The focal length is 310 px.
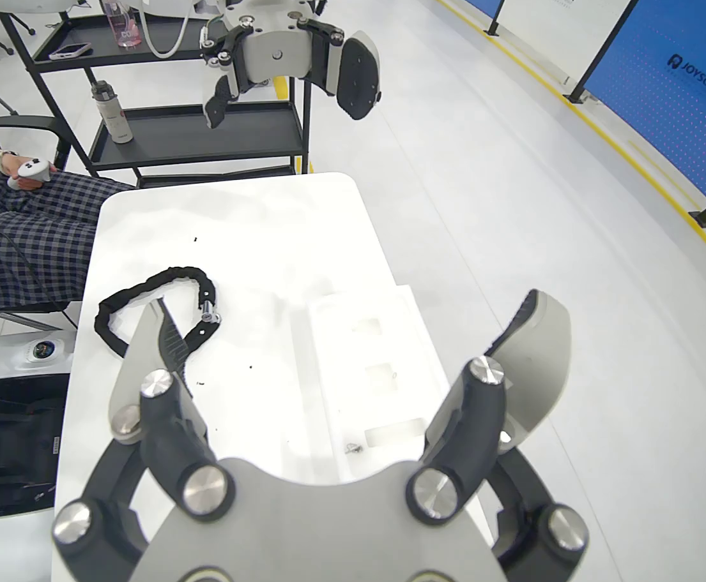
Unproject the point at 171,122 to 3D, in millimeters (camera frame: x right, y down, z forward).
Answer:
(-745, -689, 1143)

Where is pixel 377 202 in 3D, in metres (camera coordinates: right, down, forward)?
(0.119, -0.479, 1.656)

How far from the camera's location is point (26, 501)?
57.7 centimetres

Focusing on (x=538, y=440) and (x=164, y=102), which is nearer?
(x=538, y=440)

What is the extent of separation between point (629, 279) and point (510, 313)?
821 millimetres

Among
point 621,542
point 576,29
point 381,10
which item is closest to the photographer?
point 621,542

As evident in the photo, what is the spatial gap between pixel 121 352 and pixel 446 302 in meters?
1.20

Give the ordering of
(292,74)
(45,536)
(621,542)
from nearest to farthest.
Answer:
(292,74), (45,536), (621,542)

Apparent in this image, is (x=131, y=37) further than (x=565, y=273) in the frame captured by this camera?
No

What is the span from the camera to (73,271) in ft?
2.05

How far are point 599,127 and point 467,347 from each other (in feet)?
8.81

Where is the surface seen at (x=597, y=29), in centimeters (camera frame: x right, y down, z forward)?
(212.6, -225.3, 245.3)

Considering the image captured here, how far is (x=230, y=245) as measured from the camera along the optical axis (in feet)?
2.04

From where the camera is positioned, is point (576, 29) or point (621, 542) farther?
point (576, 29)

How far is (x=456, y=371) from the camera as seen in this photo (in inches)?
47.81

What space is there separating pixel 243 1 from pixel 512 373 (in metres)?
0.32

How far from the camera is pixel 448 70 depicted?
272.0 cm

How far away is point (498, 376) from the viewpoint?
0.08 m

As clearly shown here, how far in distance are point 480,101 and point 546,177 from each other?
95.7cm

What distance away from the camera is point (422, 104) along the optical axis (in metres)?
2.30

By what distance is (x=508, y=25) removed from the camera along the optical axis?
128.84 inches

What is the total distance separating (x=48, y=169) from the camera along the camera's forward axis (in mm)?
620

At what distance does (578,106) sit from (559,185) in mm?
1447
